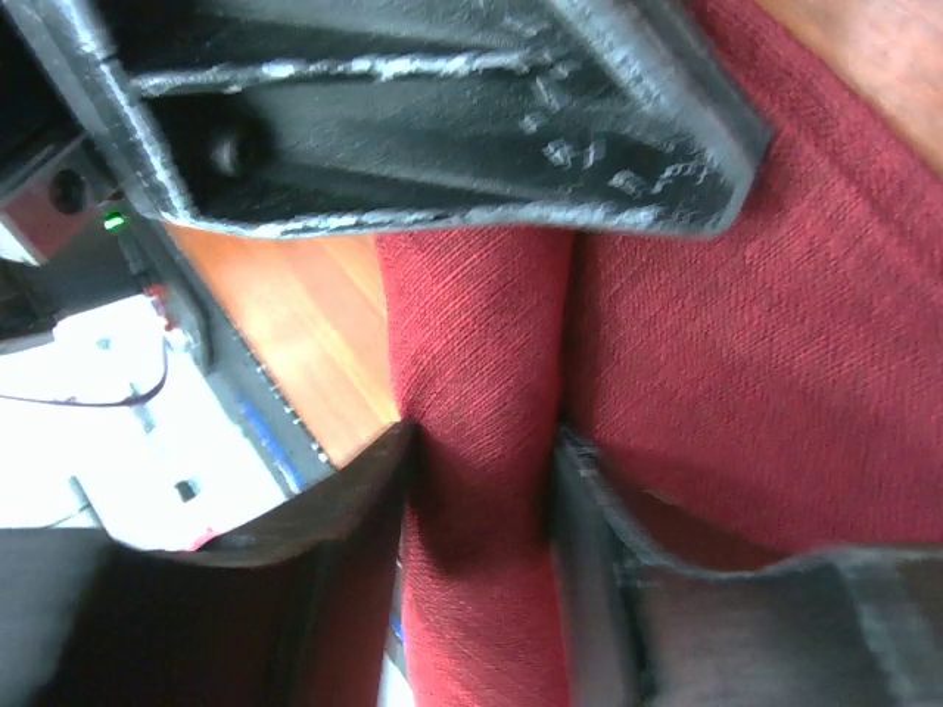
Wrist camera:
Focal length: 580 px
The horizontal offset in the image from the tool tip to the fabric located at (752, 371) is 50 millimetres right.
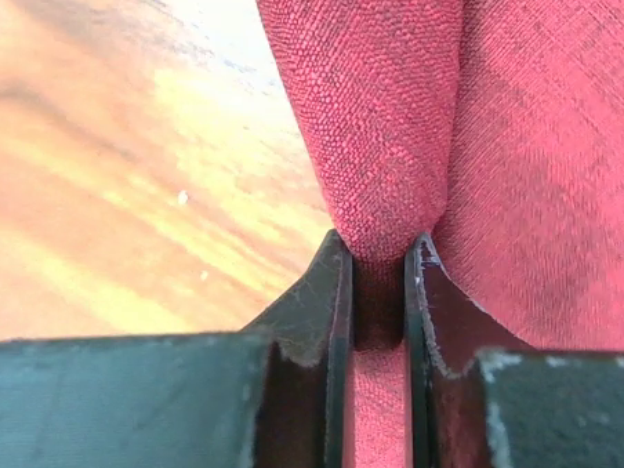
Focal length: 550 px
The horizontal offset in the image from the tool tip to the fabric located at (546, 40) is 40 millimetres right.
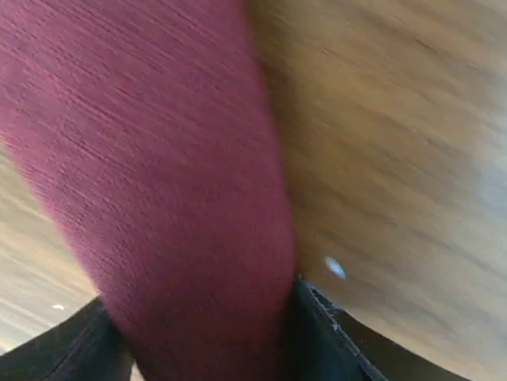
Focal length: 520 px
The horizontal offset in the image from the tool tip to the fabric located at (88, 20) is 21 millimetres left.
